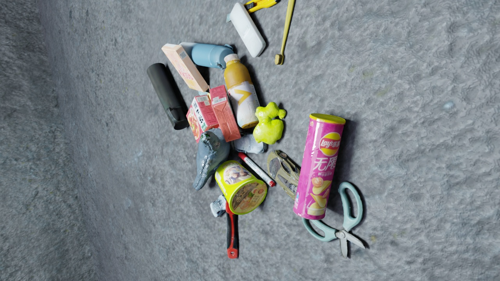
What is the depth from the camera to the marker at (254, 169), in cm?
95.1
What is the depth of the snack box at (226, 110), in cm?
93.6
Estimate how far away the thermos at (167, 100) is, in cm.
120.6
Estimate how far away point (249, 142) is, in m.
0.93
